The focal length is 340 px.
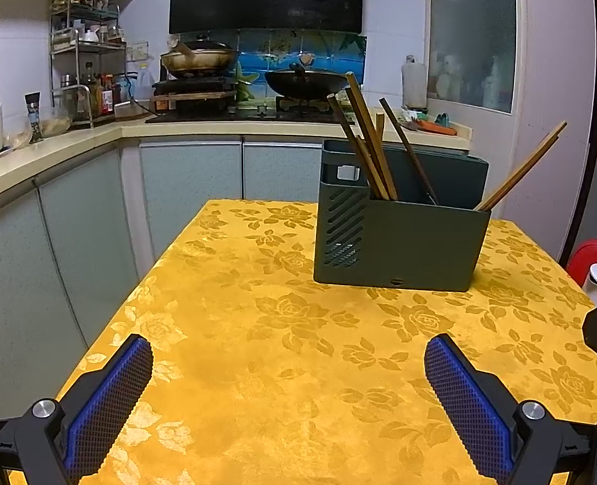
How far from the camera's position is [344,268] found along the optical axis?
405 millimetres

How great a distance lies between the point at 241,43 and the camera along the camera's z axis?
4.466ft

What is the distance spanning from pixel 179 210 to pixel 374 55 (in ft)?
3.634

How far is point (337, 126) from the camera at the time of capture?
1.016 metres

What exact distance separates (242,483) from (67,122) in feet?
4.375

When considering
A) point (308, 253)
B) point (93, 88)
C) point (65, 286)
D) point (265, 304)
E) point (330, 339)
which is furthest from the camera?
point (93, 88)

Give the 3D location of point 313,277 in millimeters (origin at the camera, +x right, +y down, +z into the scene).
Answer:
(19, 44, 420)

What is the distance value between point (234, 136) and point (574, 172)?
1080 mm

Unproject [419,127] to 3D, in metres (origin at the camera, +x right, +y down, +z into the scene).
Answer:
(0.427, -0.402, 1.098)

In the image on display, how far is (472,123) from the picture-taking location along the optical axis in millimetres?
981

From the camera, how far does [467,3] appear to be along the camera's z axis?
88.3cm

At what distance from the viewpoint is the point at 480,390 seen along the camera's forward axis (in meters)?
0.076

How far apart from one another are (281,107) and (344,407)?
1222 mm

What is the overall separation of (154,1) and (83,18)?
395 mm

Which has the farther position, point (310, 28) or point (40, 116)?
point (310, 28)

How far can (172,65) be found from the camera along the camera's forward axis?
3.587 ft

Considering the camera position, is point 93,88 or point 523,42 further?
point 93,88

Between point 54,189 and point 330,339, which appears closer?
point 330,339

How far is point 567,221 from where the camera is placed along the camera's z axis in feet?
2.735

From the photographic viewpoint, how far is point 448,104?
46.40 inches

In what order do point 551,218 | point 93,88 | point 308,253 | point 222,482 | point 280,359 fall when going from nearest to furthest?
point 222,482 → point 280,359 → point 308,253 → point 551,218 → point 93,88

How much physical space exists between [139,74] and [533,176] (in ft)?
5.339

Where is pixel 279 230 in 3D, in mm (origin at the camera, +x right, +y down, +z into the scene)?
(-30, -20, 548)
